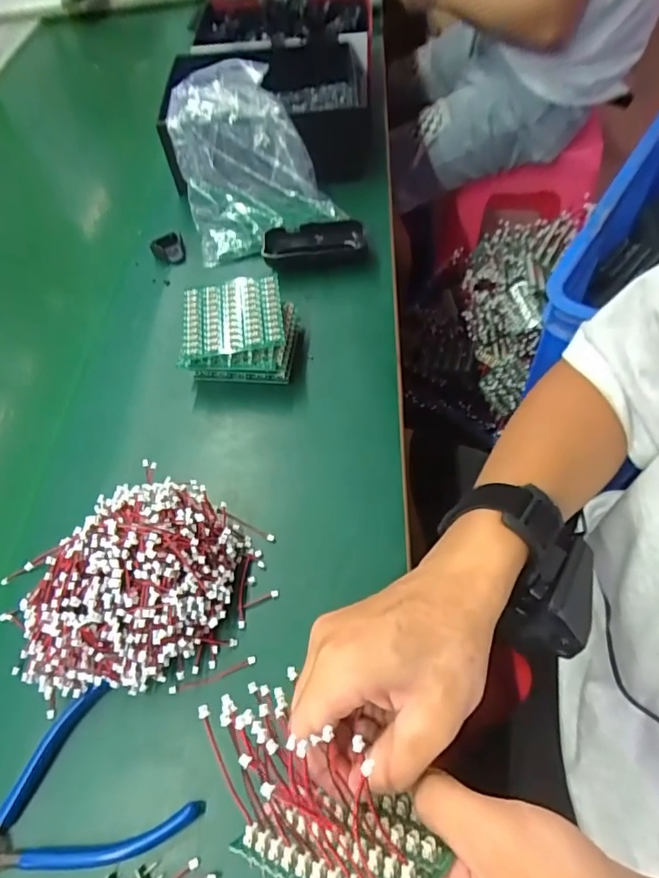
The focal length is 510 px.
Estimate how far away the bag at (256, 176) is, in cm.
56.5
